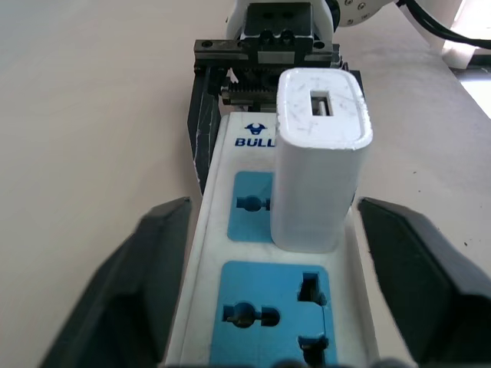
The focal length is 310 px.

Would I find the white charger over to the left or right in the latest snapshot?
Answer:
right
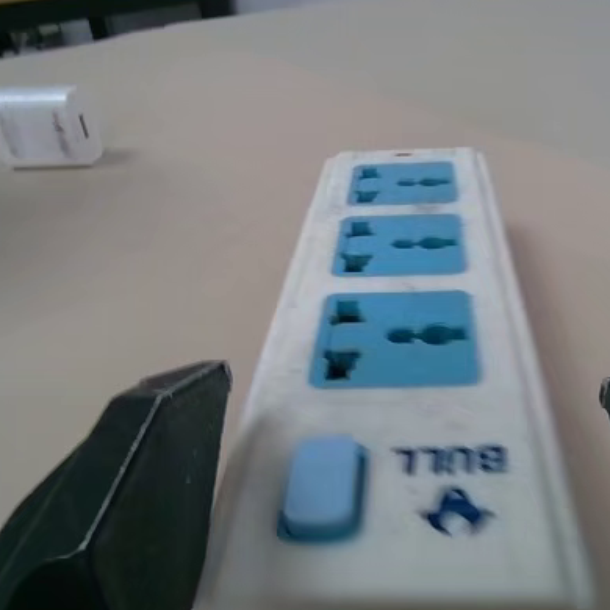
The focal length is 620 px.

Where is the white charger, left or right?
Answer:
left
